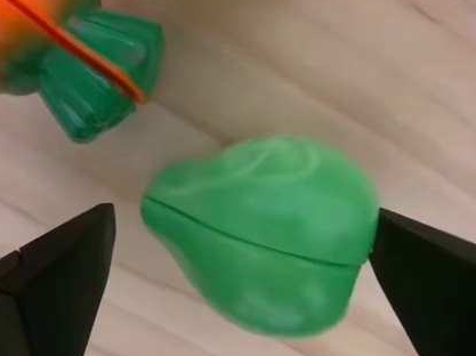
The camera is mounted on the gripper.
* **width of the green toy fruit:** 0.053 m.
